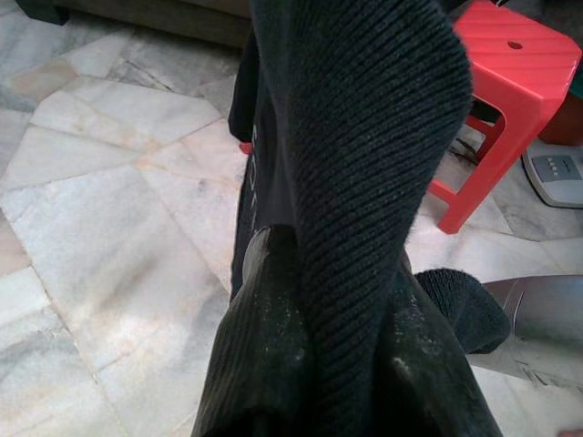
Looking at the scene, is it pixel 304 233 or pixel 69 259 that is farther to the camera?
pixel 69 259

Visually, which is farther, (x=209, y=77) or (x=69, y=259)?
(x=209, y=77)

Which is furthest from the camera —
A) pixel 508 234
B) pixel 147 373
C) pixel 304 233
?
pixel 508 234

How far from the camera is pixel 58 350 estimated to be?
29.64 inches

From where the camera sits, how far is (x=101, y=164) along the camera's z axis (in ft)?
3.221

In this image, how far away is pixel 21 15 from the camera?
122.8 cm

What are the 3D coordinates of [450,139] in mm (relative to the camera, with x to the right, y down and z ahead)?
(24, -12, 57)

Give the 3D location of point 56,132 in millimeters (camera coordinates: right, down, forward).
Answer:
(-665, -235, 1015)

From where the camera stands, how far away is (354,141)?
56mm

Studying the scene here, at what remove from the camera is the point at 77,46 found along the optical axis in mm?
1188

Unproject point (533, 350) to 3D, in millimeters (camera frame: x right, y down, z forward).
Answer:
(214, 120, 330)

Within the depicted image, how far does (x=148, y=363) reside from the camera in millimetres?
759

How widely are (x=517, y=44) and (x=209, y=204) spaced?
31.58 inches

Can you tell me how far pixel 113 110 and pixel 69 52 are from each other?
302 mm

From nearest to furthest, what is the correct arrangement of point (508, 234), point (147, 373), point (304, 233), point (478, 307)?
point (304, 233)
point (478, 307)
point (147, 373)
point (508, 234)

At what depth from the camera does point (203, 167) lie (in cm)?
101.5

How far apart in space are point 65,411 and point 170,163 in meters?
0.613

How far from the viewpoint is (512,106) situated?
28.76 inches

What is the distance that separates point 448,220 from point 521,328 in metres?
0.683

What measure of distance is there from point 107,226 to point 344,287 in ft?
3.164

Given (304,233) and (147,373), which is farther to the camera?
(147,373)

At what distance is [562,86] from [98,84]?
3.949 ft

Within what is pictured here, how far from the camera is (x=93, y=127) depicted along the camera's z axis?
3.399 feet
